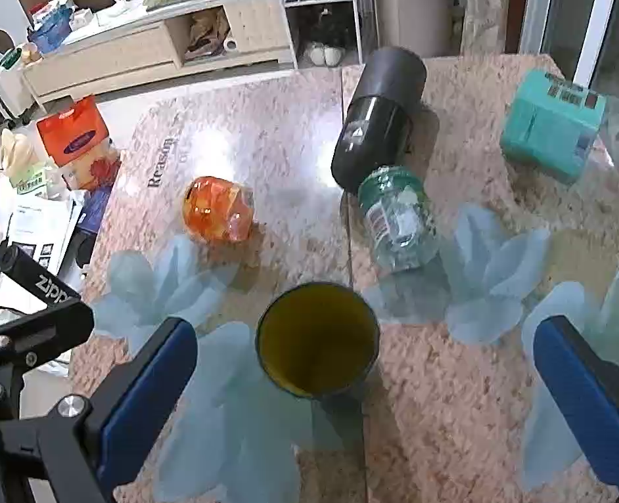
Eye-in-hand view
> How far would I have to move to get from the teal box near (550, 123) to the black cylinder near (377, 118) in a straight line? In m, please. Leave out the unit.
0.171
> How far would I have to move to get from the table near (429, 445) to point (513, 302) in a straight line? In m, please. Leave out the unit.
0.149
> How far would I have to move to get from the orange packet near (219, 209) to the green lid near (392, 180) in a straight line? In m, please. Leave out the unit.
0.163
> How far would I have to move to get from point (581, 468) to point (59, 323) in a straight line? In m, please. Leave out the unit.
0.368
> How far would I have to move to get from point (542, 477) to point (547, 152) in a straight line? In m, please. Leave out the unit.
0.301
> How far would I have to move to get from point (44, 235) to point (265, 396) in a straight line? In m, please. Leave out the unit.
0.827
> How far is the table near (429, 445) from where the picture was taken? In m, please. Leave out the unit.
0.291
